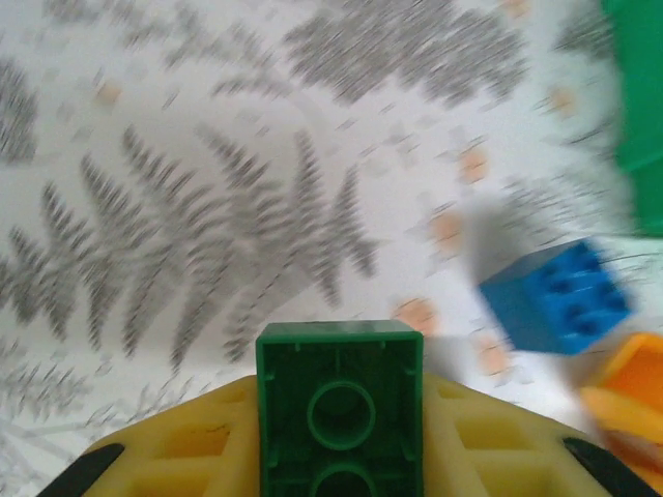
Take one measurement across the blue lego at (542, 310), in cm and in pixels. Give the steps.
Actual size ≈ 4.6 cm
Edges: (506, 333), (608, 270)
Size in pixels = √((608 - 506)² + (333 - 270)²) = 120 px
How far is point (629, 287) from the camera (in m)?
0.188
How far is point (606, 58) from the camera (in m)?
0.211
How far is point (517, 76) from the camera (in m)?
0.201
